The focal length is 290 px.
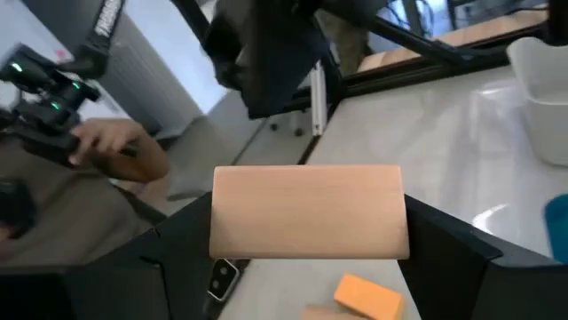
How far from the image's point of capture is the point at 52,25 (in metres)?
2.362

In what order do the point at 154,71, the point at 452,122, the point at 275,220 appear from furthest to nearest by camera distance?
the point at 154,71 > the point at 452,122 > the point at 275,220

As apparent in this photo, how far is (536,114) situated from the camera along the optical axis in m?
0.255

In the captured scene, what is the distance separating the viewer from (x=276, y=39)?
13.7cm

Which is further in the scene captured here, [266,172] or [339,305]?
[339,305]

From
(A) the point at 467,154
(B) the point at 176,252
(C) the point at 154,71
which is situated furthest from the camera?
(C) the point at 154,71

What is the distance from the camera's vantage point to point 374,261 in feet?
0.996

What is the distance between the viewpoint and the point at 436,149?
37.8cm

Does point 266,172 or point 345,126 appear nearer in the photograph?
point 266,172

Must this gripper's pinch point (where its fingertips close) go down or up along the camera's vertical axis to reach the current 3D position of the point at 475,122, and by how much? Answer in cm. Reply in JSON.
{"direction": "up", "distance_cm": 6.5}

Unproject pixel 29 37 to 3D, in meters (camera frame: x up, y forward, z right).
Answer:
(0.952, 2.271, -2.017)

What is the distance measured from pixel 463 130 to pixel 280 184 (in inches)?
14.88

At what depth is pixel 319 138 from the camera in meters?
0.558

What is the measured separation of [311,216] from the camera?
0.291ft

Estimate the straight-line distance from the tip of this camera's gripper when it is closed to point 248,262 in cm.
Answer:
32.1

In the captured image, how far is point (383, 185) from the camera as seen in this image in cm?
8.9

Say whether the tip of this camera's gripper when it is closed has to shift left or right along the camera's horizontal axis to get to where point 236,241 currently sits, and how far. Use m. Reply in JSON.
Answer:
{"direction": "left", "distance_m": 0.025}

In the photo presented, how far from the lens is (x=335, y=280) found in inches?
12.26

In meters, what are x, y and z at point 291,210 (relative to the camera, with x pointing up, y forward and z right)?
(-0.016, 0.089, 0.003)

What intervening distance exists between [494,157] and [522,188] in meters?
0.052

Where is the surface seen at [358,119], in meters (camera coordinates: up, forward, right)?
(0.070, 0.532, 0.142)

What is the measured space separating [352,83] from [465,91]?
23.2 cm

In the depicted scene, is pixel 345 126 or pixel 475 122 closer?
pixel 475 122

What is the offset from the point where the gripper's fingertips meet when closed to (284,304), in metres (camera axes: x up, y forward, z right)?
(-0.146, 0.211, -0.008)

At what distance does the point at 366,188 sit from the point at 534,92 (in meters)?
0.389

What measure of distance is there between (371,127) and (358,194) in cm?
42.9

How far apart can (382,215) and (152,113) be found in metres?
3.358
